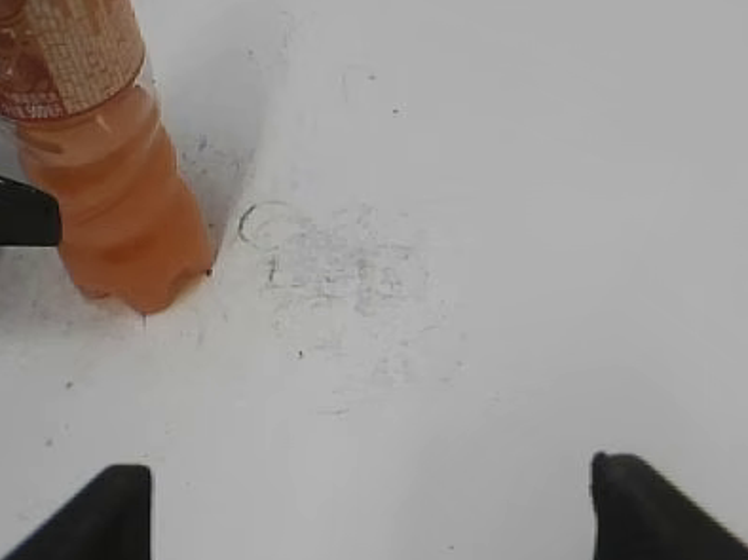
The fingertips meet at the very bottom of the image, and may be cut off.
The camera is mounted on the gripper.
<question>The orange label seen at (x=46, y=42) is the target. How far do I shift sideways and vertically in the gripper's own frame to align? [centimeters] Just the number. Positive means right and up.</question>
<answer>[-9.4, 3.9]</answer>
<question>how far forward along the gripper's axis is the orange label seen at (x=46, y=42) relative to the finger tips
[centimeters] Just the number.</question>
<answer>19.5</answer>
